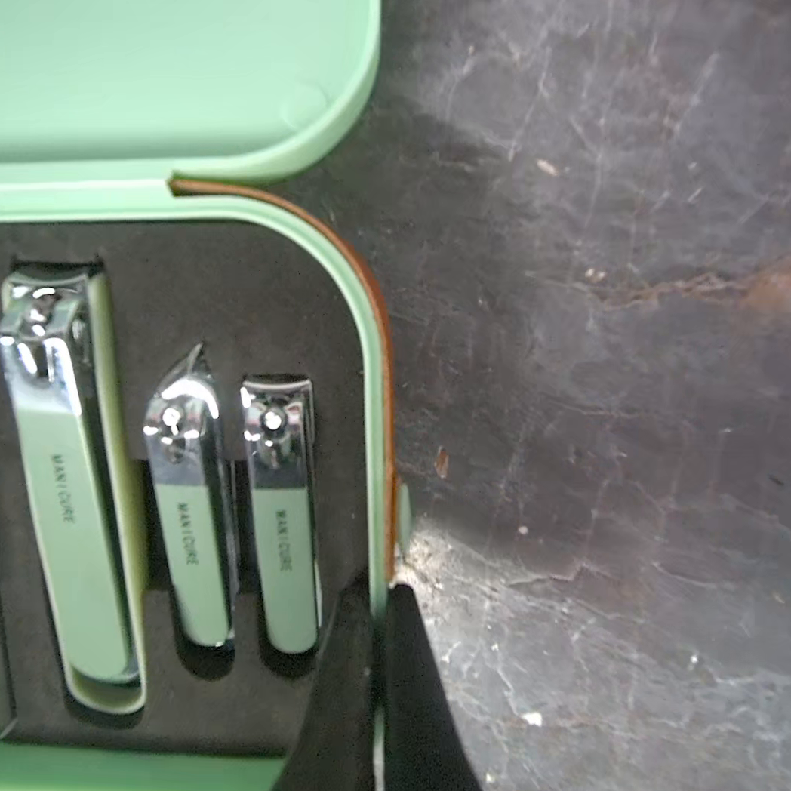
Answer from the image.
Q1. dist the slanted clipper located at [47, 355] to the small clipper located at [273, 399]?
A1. 3.8 centimetres

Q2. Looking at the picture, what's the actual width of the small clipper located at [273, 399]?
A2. 1.1 centimetres

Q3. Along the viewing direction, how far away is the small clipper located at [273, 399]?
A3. 9.0 centimetres

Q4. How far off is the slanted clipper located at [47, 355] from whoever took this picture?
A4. 8.5 centimetres

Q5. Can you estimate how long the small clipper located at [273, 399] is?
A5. 5.1 centimetres

